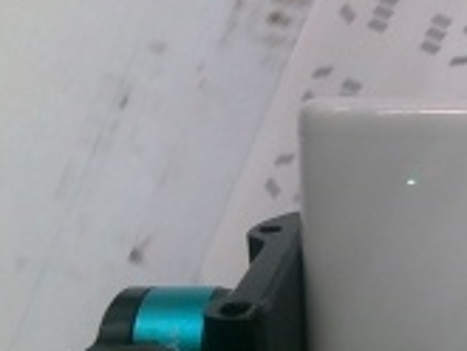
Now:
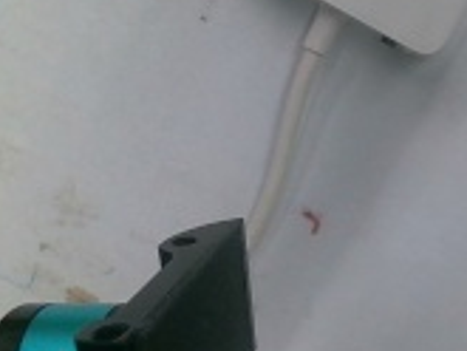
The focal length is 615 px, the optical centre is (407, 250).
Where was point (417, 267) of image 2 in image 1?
out of view
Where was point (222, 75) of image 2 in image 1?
out of view
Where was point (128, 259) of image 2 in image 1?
out of view
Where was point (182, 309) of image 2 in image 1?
on the gripper
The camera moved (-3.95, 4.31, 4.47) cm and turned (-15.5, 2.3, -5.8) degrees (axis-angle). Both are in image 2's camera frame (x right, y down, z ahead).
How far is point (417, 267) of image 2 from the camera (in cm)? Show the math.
Same point in image 1: out of view, so can't triangulate
Estimated depth: about 27.4 cm
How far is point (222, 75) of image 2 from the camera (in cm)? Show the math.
Same point in image 1: out of view, so can't triangulate
Estimated depth: about 25.1 cm
